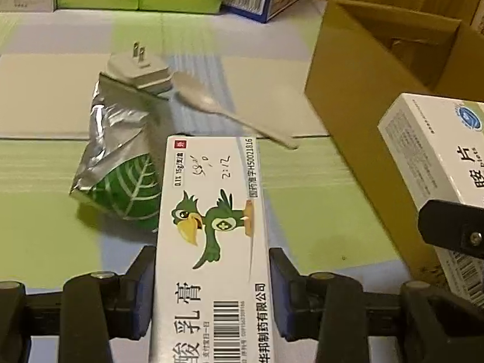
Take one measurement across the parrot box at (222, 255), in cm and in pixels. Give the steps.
Real size: about 3.7 cm
Opposite edges: (156, 254), (267, 257)
Size in the image = sqrt((267 - 156)^2 + (257 - 254)^2) = 111 px
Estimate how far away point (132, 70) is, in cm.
47.0
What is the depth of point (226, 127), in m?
0.462
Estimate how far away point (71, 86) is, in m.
0.481
